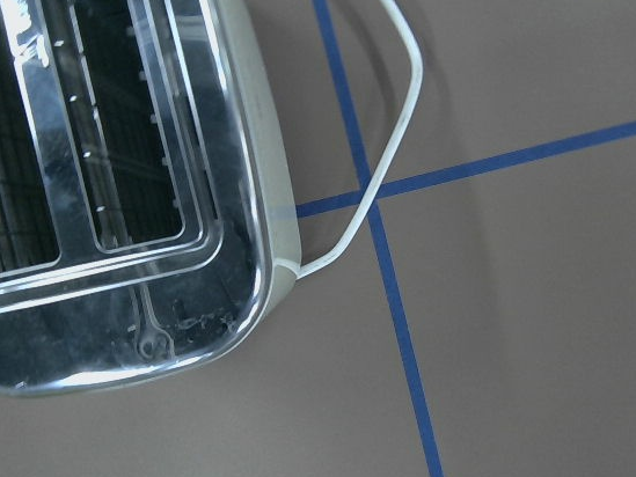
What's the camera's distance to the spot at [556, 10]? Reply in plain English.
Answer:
Along the camera's viewing axis, the spot at [556, 10] is 15.3 inches out.
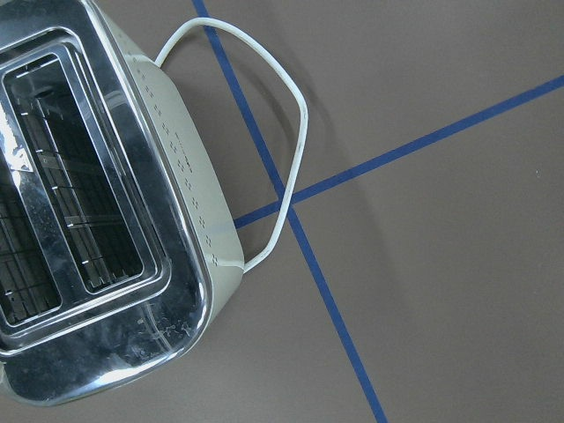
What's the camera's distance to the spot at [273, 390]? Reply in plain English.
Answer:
Along the camera's viewing axis, the spot at [273, 390] is 16.5 inches out.
